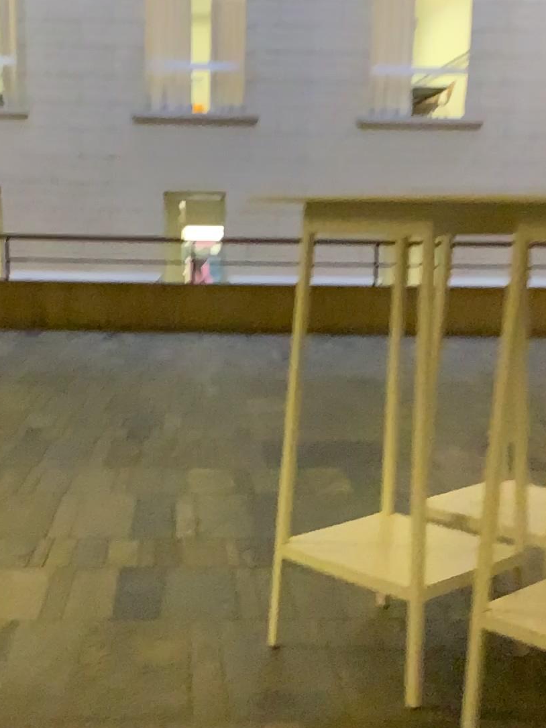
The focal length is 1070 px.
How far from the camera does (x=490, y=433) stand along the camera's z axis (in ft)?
7.71

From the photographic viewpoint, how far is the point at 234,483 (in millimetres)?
4474

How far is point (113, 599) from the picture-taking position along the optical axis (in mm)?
3159

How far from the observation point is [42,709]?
2.44 meters

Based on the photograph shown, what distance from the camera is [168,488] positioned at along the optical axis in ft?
14.4

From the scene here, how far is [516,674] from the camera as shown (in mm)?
2690

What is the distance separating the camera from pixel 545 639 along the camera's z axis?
2.26 metres

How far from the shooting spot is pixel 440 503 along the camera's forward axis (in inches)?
118

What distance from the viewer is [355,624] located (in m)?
3.02
